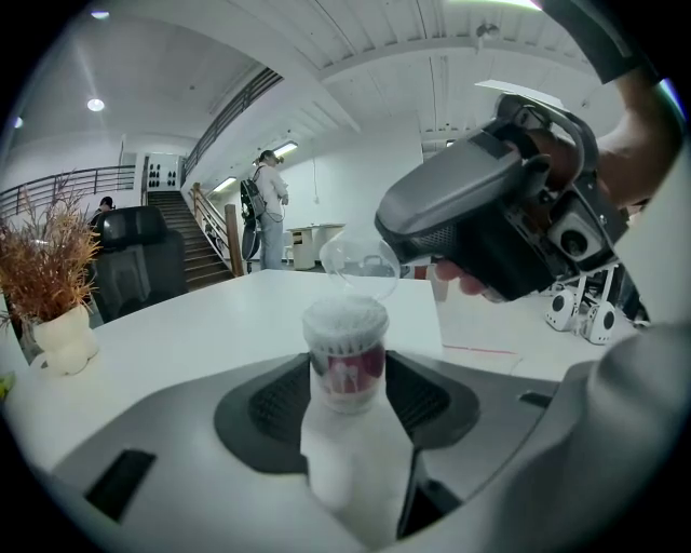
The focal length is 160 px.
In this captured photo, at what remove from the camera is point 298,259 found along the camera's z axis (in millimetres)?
2682

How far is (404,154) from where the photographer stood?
2.02 m

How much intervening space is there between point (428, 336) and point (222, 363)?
25.0 cm

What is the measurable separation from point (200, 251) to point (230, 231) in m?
0.78

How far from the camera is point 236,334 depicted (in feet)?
0.67

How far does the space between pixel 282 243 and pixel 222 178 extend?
3616 mm

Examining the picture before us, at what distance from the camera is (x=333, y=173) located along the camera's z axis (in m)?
2.54

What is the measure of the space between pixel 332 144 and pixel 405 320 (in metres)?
3.26

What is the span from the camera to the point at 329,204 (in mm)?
2723

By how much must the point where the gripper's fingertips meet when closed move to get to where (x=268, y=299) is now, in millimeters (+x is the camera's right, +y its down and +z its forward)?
(-178, -6, 217)

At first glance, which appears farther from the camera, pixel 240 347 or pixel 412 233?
pixel 240 347

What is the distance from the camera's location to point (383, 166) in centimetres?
219.3

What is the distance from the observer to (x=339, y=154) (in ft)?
7.88

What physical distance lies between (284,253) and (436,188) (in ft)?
11.52

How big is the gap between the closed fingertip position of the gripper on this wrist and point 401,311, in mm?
165

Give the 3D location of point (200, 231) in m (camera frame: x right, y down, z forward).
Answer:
(-3.004, -0.935, 2.590)

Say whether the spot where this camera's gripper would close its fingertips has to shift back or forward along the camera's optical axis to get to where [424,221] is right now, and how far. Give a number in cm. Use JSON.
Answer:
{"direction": "back", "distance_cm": 3.9}

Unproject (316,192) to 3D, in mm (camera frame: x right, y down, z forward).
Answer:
(-566, -1553, 2763)

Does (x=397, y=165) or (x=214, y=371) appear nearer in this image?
(x=214, y=371)

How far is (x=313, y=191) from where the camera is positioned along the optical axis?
109.54 inches

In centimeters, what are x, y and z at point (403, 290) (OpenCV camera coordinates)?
(12.0, 2.7, 34.2)

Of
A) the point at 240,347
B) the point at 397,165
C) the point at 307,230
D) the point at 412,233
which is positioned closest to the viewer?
the point at 412,233

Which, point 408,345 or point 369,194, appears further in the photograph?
point 369,194

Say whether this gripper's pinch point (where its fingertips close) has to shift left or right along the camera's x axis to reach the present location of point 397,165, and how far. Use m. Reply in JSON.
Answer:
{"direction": "right", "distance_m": 0.741}

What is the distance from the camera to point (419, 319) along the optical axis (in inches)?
9.03

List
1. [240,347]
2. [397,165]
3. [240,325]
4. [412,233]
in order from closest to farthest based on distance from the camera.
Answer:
[412,233], [240,347], [240,325], [397,165]
